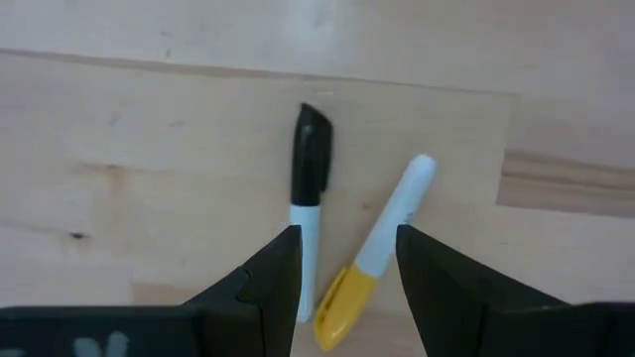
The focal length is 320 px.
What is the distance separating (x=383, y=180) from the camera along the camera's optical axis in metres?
0.132

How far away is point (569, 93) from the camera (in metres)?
0.122

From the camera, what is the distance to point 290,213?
0.446 feet

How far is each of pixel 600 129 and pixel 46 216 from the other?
23.5 centimetres

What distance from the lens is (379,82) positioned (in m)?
0.126

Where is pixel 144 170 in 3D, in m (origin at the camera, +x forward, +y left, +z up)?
(0.137, 0.074, 0.004)

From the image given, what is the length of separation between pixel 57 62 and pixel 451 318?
0.557 feet

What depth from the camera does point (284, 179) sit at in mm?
134

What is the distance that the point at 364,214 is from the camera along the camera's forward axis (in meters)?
0.134

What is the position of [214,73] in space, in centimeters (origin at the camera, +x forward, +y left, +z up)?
(12.9, 4.2, 4.3)

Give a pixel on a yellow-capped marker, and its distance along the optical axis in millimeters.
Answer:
(381, 238), 126 millimeters

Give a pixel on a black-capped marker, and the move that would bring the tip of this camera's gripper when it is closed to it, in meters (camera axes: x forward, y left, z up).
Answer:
[307,198], offset (0.016, 0.015, 0.011)

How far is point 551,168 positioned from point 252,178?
12.0 centimetres

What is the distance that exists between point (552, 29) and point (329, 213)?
0.109 meters

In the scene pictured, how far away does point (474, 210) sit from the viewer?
0.431 feet

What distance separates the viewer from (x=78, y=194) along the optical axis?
14.1cm
